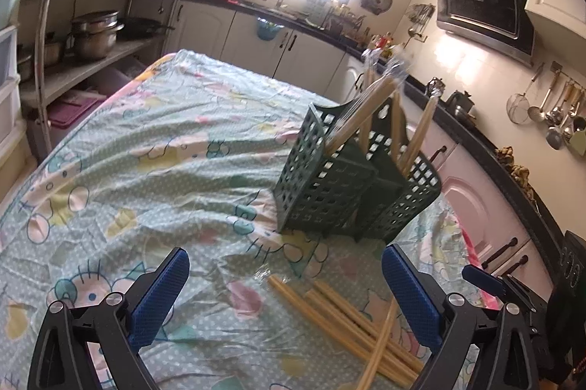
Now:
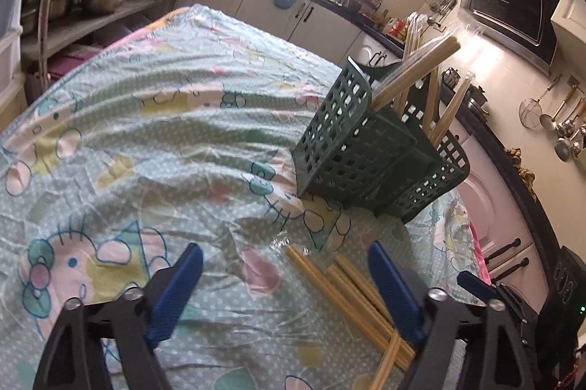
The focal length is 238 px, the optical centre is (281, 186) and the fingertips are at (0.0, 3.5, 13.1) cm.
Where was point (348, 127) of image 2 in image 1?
[310, 170]
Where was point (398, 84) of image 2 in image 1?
[347, 127]
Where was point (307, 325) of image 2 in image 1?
[287, 340]
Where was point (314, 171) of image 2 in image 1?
[288, 209]
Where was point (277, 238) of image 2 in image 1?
[260, 269]
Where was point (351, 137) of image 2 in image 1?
[315, 178]
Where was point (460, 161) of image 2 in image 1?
[433, 180]
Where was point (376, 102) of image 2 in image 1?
[331, 146]
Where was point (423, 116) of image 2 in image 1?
[391, 142]
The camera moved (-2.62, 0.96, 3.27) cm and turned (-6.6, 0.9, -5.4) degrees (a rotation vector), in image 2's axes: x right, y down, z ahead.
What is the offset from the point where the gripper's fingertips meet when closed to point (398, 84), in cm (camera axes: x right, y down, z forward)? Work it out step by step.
Same point in image 1: (347, 127)
Lens distortion: too large to triangulate
Depth by eye ≈ 13.7 cm
Right of the camera ≈ 7.9 cm
Down from the camera ≈ -7.0 cm
From the fingertips = (right, down, depth) − fingertips = (7.9, -7.0, 13.7) − (0.0, 3.5, 13.1) = (7.9, -10.5, 0.6) cm
Between the fingers? no
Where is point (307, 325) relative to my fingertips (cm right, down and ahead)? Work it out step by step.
Same point in image 1: (287, 340)
Lens distortion: too large to triangulate
Depth by eye ≈ 14.7 cm
Right of the camera ≈ 1.8 cm
Down from the camera ≈ 9.8 cm
From the fingertips = (right, down, depth) − fingertips = (1.8, 9.8, 14.7) − (0.0, 3.5, 13.1) = (1.8, 6.3, 1.6) cm
Between the fingers? no
